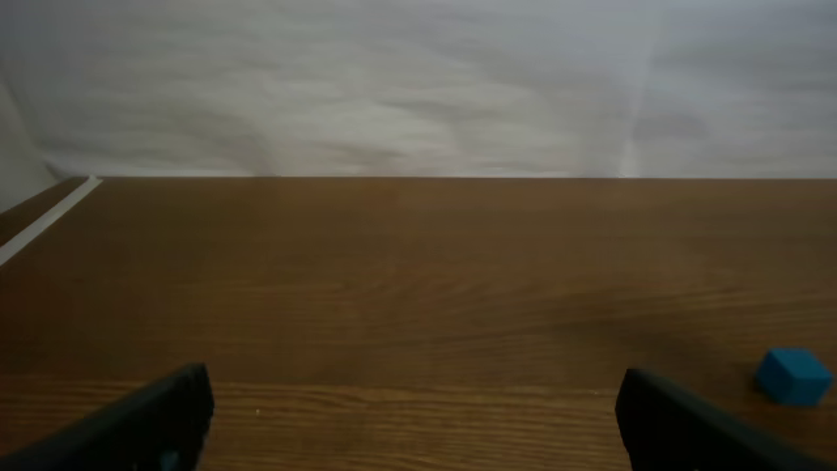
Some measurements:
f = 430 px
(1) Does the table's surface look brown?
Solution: Yes, the table's surface looks brown.
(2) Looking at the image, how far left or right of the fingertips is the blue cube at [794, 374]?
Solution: right by 0.246 meters
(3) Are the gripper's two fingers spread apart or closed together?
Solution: Spread apart
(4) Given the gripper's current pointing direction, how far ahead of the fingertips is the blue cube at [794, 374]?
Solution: 0.154 meters
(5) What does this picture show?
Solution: A small blue cube sits at the right of a brown wooden surface in front of a pale backdrop, with two dark gripper fingers at the bottom of the view.
